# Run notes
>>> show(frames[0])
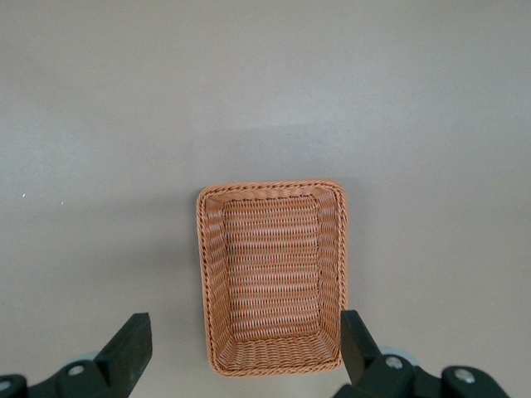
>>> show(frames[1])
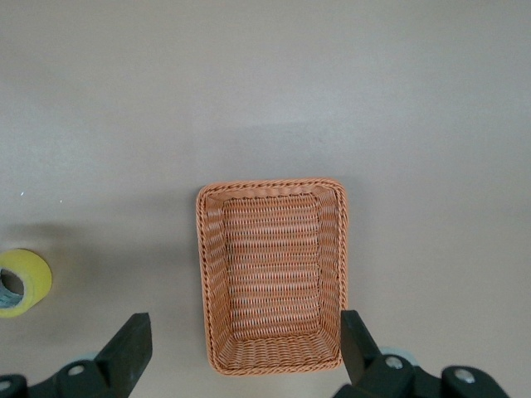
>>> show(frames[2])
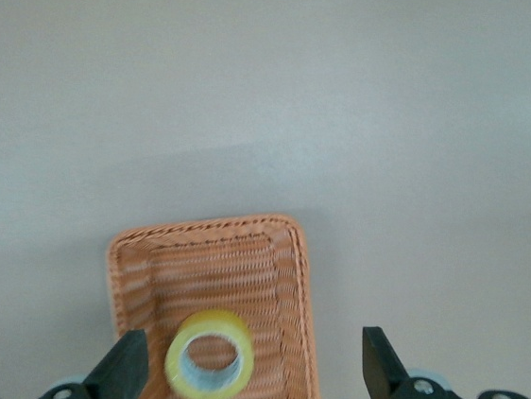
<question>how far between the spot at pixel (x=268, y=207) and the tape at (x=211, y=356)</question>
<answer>8.6 in.</answer>
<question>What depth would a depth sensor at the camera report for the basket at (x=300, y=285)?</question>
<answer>17.8 in.</answer>
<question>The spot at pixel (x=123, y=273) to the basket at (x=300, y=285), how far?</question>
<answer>8.7 in.</answer>
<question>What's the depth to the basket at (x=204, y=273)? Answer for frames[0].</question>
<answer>20.9 in.</answer>
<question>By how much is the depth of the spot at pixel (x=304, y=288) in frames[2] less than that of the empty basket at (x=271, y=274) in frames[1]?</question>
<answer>5.1 in.</answer>
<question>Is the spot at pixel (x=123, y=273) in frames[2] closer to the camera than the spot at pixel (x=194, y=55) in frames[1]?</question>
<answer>Yes.</answer>
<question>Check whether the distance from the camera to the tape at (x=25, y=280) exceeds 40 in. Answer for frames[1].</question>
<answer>No.</answer>
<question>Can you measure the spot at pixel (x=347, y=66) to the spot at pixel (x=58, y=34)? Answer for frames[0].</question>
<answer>19.4 in.</answer>
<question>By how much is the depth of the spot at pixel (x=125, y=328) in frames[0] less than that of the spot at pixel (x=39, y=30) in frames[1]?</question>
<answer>15.7 in.</answer>
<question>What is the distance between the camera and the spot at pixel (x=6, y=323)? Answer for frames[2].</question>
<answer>20.1 in.</answer>
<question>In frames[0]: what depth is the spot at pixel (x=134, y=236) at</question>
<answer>22.9 in.</answer>
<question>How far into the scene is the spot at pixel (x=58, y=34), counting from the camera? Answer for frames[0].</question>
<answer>21.1 in.</answer>
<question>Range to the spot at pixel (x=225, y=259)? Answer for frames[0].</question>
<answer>22.9 in.</answer>
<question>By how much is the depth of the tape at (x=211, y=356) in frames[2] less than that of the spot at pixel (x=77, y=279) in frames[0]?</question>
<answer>3.4 in.</answer>
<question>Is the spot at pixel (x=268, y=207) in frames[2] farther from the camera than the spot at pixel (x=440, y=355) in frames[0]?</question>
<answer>No.</answer>
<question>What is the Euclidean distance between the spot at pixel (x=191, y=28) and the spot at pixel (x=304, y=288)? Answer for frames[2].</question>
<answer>14.7 in.</answer>
